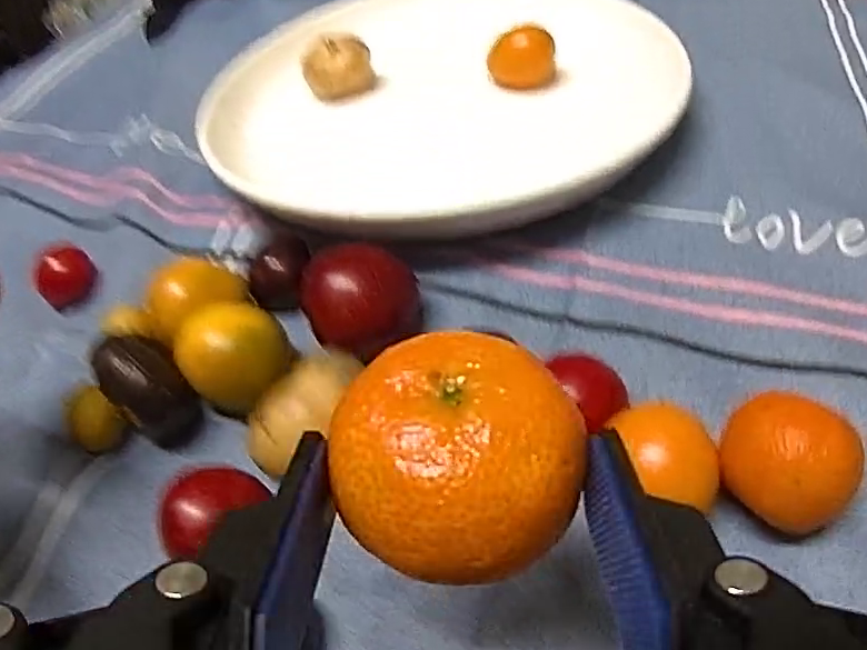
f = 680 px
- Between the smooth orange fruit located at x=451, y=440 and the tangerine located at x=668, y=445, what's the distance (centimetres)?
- Approximately 9.2 cm
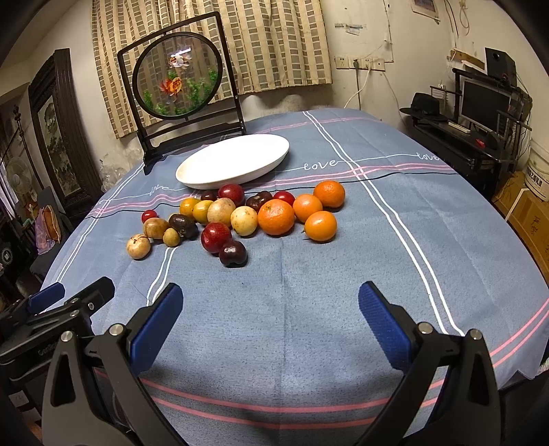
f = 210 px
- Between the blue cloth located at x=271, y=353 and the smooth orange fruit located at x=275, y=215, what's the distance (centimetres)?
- Approximately 15.5 cm
